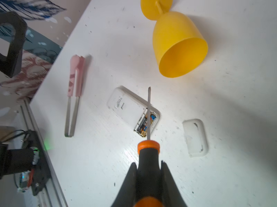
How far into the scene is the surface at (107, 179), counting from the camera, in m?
It's 0.258 metres away.
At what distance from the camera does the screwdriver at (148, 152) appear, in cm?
Depth: 8.6 centimetres.
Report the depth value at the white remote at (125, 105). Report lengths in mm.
259 millimetres or so.
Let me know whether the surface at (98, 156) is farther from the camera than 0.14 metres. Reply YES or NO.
YES
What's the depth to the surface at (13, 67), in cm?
Close to 16.9 centimetres.
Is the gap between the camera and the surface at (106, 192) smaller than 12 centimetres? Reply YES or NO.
NO
